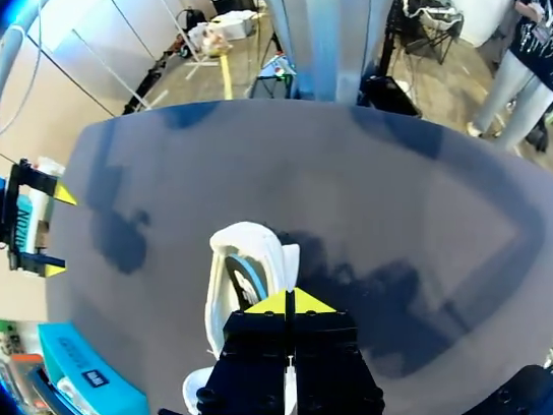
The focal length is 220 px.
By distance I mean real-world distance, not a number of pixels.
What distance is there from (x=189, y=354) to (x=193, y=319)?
68 mm

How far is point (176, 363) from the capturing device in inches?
10.56

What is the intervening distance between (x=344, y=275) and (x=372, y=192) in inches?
4.80

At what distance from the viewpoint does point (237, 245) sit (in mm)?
190

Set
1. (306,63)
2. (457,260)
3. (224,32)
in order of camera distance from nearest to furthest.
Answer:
(457,260) < (306,63) < (224,32)

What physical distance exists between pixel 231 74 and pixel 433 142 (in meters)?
1.685

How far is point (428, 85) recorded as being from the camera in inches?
44.32

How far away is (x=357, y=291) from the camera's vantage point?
0.833ft

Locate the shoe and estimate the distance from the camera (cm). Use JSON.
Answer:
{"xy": [247, 264], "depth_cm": 19.0}

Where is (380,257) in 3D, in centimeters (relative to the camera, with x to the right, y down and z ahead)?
(13.9, 6.8, 25.9)

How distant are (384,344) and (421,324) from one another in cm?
6.0

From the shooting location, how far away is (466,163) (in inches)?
10.20

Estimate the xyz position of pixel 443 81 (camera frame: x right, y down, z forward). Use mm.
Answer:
(1331, -1031, 1116)

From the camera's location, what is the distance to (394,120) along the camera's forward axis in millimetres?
305

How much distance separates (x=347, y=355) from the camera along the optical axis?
2.36 inches

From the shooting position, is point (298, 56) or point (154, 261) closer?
point (154, 261)

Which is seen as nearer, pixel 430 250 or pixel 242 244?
pixel 242 244

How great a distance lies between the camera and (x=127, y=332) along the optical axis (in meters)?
0.299
